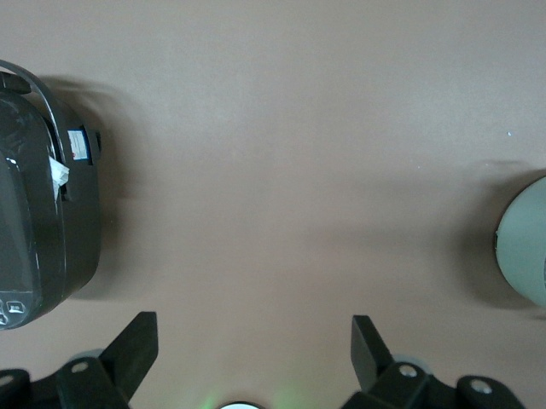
Question: Where does the big black rice cooker located at [43, 231] sit, left or right, with respect to the gripper?
1) left
2) right
Answer: 1

Question: In the approach direction, what's the distance between the fingertips and the big black rice cooker located at [43, 231]?
1) 50.0 centimeters
2) 87.4 centimeters
3) 152.7 centimeters
4) 28.6 centimeters
Answer: 4

Question: Find how much the big black rice cooker located at [43, 231] is above or below the end effector axis, per the wrist camera.
Answer: up 0.5 centimeters

